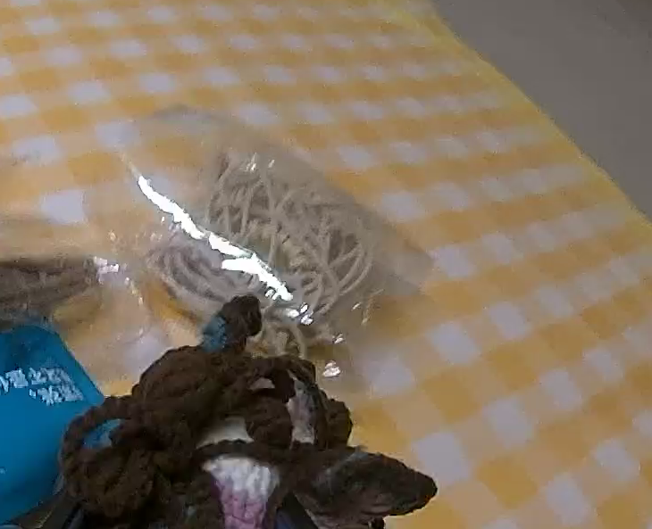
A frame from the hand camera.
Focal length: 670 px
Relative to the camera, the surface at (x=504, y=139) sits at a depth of 0.428 meters.
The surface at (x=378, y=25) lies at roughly 0.492 meters from the camera.
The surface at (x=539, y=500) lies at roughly 0.232 meters from the camera.
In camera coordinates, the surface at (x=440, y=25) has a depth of 0.539 meters.
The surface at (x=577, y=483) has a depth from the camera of 0.243 meters.
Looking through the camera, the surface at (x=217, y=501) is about 0.133 meters away.
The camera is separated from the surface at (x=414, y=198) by 0.342 meters.
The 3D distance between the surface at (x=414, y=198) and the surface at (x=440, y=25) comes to 0.266 meters.
